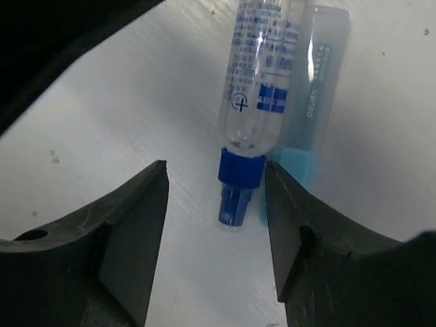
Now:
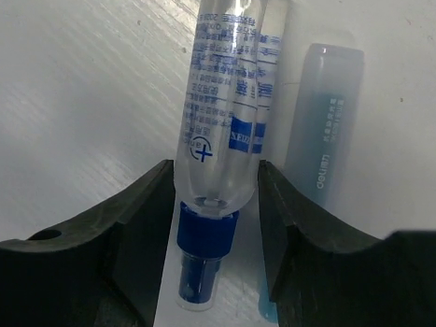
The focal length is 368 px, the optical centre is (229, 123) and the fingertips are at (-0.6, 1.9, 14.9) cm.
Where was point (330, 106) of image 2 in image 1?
[319, 52]
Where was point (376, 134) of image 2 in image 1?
[361, 79]
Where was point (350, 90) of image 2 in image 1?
[336, 41]
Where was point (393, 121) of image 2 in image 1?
[375, 70]
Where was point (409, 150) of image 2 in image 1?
[389, 94]
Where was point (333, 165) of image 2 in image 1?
[321, 100]
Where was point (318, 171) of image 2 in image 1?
[308, 103]
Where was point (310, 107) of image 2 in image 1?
[305, 56]
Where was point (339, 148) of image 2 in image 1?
[326, 86]
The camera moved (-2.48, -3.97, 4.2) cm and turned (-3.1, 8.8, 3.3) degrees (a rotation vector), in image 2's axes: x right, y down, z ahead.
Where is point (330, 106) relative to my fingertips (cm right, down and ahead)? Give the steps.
In image 1: (319, 52)
Lens distortion: small
With the camera's turn undone = (319, 52) rotated by (3.1, -8.8, -3.3) degrees = (257, 30)
Shift in y = 30 - 106 = -76 px
Pixels from centre = 30 - 123 = -93 px
Depth = (focal length * move down - pixels from centre * move ahead) / shift = (368 * (-3.97) - (-93) * 4.2) / (-76) = (-1460.96 - (-390.6)) / (-76) = -1070.36 / (-76) = 14.1 cm
Right of the camera = (x - centre x) * depth / focal length = (330 - 229) * 14.1 / 368 = 3.9 cm
Down from the camera = (y - centre y) * depth / focal length = (106 - 123) * 14.1 / 368 = -0.7 cm
From the fingertips = (right, down, depth) - fingertips = (3.9, -0.7, 14.1) - (-0.6, 1.9, 14.9) = (4.5, -2.6, -0.8) cm
Would closing now pinch that exact spot? no
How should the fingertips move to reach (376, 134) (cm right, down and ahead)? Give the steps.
In image 1: (361, 79)
Lens distortion: small
With the camera's turn undone = (361, 79) rotated by (3.1, -8.8, -3.3) degrees = (298, 55)
Shift in y = 55 - 134 = -79 px
Pixels from centre = 55 - 123 = -68 px
Depth = (focal length * move down - pixels from centre * move ahead) / shift = (368 * (-3.97) - (-68) * 4.2) / (-79) = (-1460.96 - (-285.6)) / (-79) = -1175.36 / (-79) = 14.9 cm
Right of the camera = (x - centre x) * depth / focal length = (376 - 229) * 14.9 / 368 = 6.0 cm
Down from the camera = (y - centre y) * depth / focal length = (134 - 123) * 14.9 / 368 = 0.4 cm
From the fingertips = (right, down, depth) - fingertips = (6.0, 0.4, 14.9) - (-0.6, 1.9, 14.9) = (6.6, -1.5, 0.0) cm
Would closing now pinch that exact spot? no
